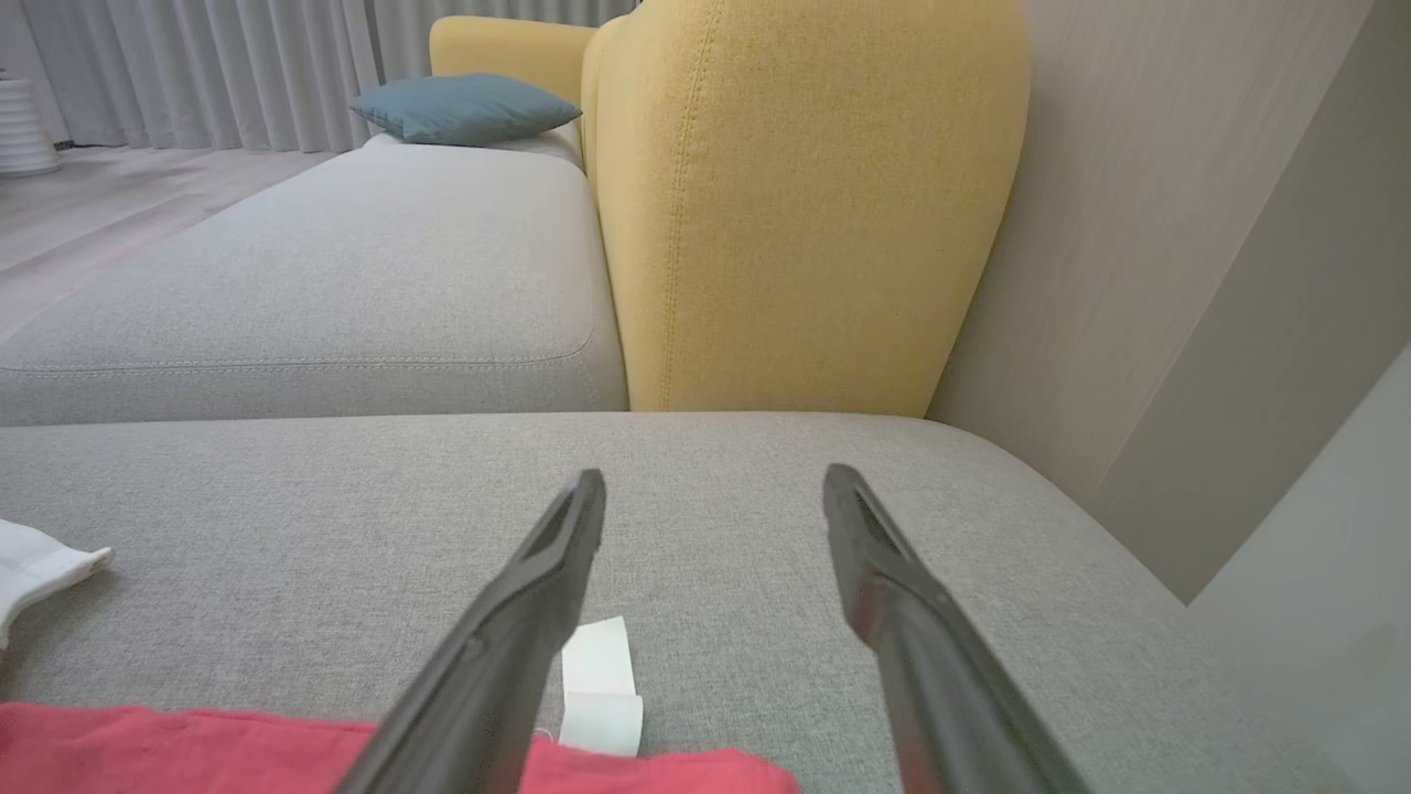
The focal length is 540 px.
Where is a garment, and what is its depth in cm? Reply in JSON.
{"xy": [295, 751], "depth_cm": 15.5}
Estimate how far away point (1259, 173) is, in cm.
29.3
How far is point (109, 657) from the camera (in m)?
0.180
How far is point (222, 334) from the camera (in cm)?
45.7
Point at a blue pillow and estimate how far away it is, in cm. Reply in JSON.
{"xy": [458, 108], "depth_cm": 132.9}
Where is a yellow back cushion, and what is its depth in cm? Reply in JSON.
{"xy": [806, 139], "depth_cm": 38.0}
